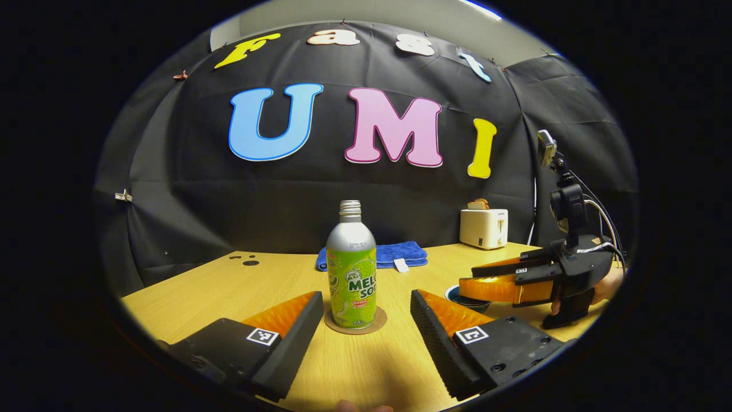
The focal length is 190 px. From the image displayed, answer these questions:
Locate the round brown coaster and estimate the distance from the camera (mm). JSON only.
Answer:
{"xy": [356, 332], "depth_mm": 200}

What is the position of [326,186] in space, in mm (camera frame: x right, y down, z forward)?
(-118, -82, 546)

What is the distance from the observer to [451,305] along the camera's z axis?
10.4cm

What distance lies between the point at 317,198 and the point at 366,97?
0.417m

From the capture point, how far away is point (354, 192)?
570 mm

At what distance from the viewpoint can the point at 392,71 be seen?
0.502 m

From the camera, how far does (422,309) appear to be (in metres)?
0.108

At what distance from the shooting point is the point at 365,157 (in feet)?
1.775

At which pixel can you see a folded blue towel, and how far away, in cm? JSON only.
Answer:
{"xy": [386, 254], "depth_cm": 53.2}

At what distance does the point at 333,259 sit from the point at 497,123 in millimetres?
955

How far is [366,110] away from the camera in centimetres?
50.9

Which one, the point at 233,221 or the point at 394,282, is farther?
the point at 233,221

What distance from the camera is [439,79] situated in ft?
1.762

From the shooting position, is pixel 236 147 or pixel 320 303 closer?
pixel 320 303

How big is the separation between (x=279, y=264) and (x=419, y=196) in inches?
20.76

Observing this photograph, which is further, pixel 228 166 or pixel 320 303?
pixel 228 166

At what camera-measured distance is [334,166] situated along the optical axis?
1.754 ft

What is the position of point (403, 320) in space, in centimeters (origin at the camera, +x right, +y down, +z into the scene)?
(5.9, 19.3, 23.0)

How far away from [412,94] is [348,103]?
0.248 metres

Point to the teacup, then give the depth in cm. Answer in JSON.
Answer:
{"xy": [469, 302], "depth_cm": 19.1}

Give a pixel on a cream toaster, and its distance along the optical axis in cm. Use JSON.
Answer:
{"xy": [483, 228], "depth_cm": 58.4}
